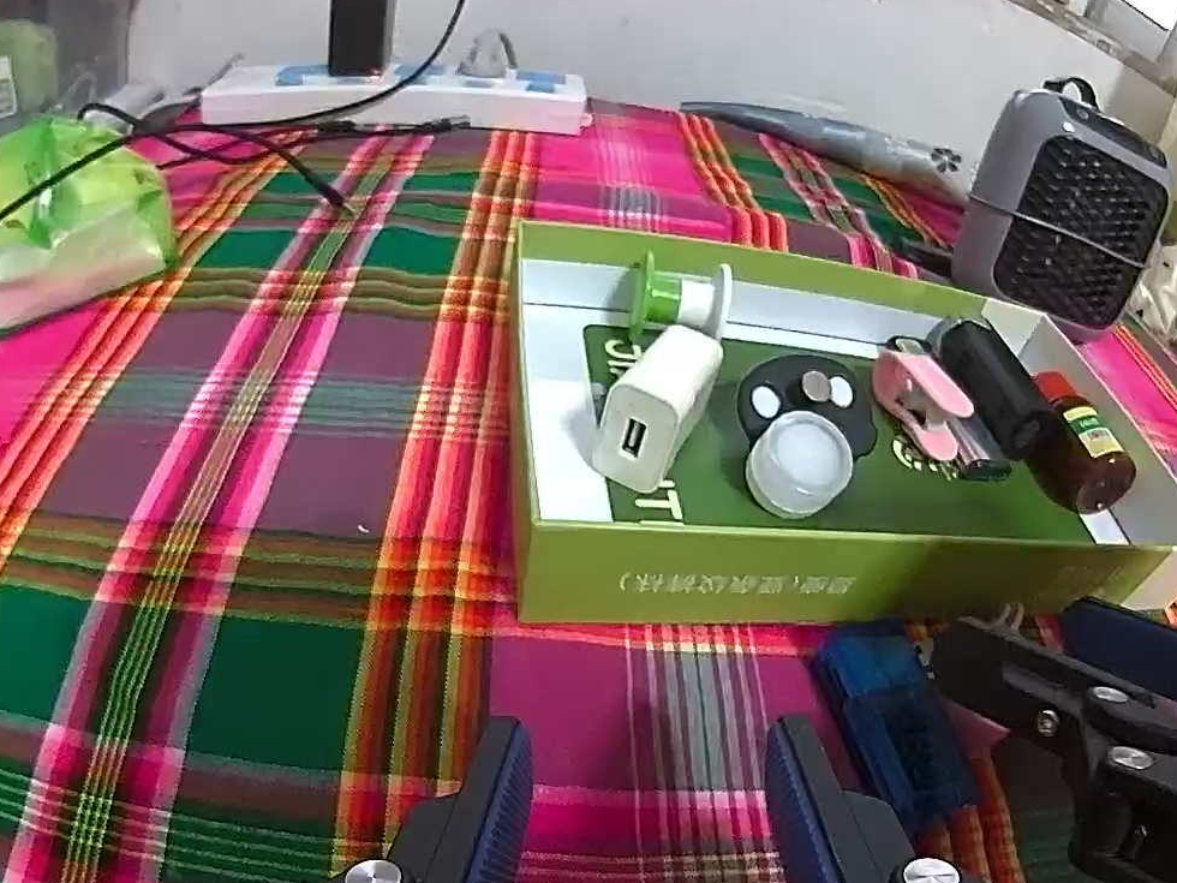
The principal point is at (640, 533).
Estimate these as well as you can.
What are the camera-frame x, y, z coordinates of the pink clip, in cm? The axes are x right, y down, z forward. (9.6, -5.9, 25.2)
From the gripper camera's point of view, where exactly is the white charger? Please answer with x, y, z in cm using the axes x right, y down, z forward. (0.3, -3.6, 18.4)
